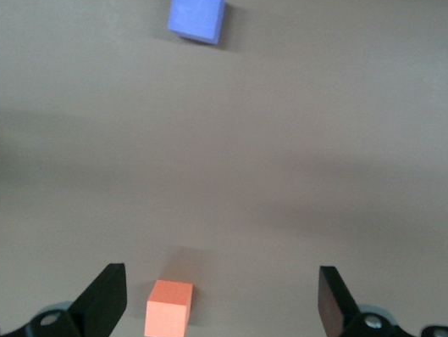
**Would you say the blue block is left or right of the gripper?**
left

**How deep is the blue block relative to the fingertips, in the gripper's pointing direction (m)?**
0.27

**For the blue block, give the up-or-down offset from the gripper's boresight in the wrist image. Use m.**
0.21 up

